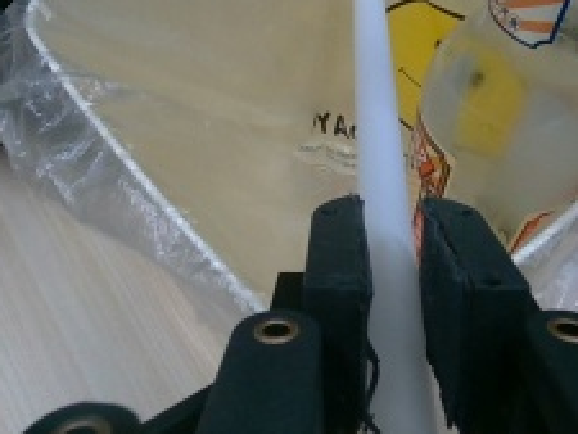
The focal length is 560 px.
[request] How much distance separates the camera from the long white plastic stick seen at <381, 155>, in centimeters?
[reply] 13.2 cm
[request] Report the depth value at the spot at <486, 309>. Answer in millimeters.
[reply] 74 mm
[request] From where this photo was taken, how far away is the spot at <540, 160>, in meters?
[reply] 0.156 m
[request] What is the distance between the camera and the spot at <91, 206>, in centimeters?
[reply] 13.2 cm
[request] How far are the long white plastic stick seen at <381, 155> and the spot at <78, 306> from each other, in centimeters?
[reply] 19.3 cm
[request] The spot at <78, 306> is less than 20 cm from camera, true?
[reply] nope
